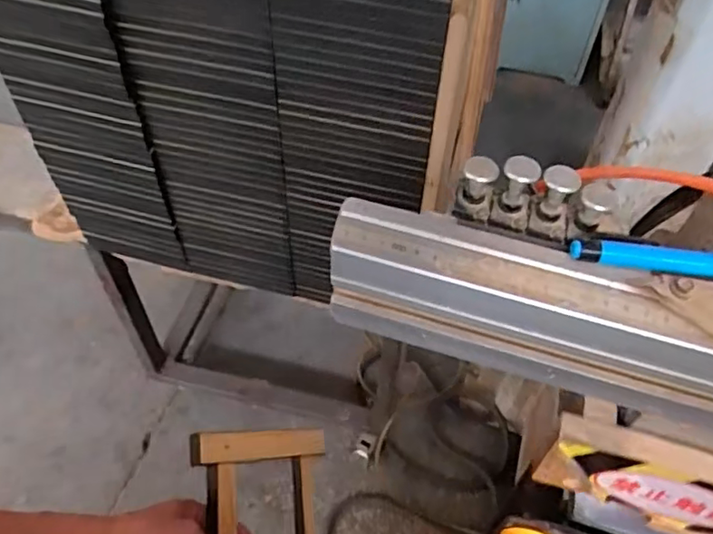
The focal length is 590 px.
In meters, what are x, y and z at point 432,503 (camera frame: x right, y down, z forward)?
(0.189, 0.586, 1.450)

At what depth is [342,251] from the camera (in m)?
0.33

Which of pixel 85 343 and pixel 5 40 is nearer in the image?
pixel 5 40

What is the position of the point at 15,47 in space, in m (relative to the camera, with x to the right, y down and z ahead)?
(-0.424, -0.274, 0.749)

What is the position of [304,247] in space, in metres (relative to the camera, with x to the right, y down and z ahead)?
(-0.080, -0.030, 0.923)

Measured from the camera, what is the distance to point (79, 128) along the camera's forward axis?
0.84m

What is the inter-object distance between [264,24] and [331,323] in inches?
50.05

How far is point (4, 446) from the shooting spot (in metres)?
1.63

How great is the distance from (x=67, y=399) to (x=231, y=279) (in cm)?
98.3

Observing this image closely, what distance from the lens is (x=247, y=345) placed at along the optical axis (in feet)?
6.31

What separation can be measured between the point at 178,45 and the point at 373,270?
0.50m

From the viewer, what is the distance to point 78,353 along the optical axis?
1.77m

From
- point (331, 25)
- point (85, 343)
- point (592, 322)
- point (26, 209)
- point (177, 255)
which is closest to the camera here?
point (592, 322)

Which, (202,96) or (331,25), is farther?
(202,96)

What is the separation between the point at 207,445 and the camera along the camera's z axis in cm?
57.0

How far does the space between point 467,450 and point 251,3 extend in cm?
131.9

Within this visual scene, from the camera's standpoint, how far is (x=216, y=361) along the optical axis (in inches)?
72.64

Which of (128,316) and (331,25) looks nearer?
(331,25)

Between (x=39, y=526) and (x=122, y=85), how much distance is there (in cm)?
52.1

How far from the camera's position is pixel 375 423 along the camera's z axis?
4.782 ft

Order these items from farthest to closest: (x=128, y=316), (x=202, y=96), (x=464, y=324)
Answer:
(x=128, y=316) > (x=202, y=96) > (x=464, y=324)

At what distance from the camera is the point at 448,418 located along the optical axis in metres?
1.63

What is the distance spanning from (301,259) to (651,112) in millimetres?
556
